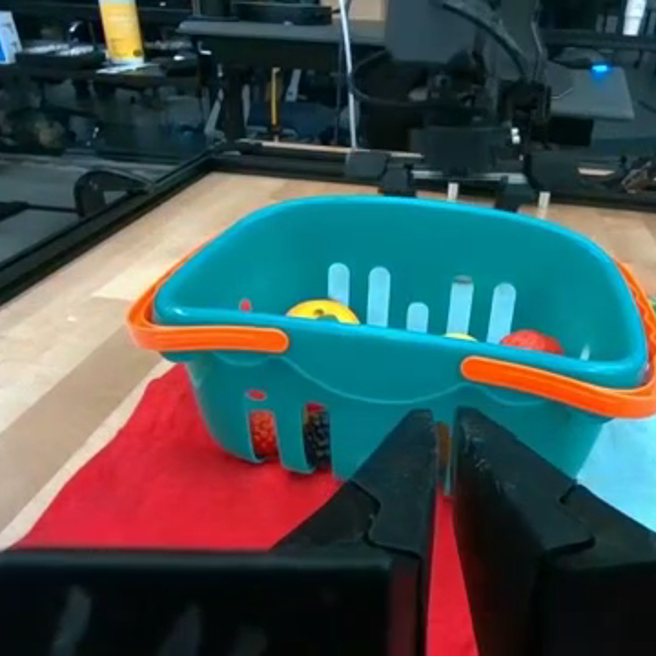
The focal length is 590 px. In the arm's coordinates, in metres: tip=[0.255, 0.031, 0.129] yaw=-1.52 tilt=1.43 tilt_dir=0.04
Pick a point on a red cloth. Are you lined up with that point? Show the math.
Red cloth: pixel (163, 492)
Where the gripper would land if lowered vertically: below the picture
Gap right in the picture ≈ -0.113 m
Gap up in the picture ≈ 0.126 m
Picture right, in the arm's axes = (cos(yaw), sin(yaw)) = (cos(-1.52), sin(-1.52)) = (0.051, -0.999)
Picture up, in the arm's axes = (-sin(yaw), cos(yaw)) = (0.999, 0.051)
Move = gap right · picture right + gap up · picture up = -0.113 · (0.051, -0.999) + 0.126 · (0.999, 0.051) = (0.120, 0.119) m
Target = tip + move = (0.255, 0.031) + (0.120, 0.119) = (0.375, 0.150) m
Length of the move = √(0.120² + 0.119²) = 0.169 m
Lined up (within 0.02 m)? 0.169 ≥ 0.02, so no
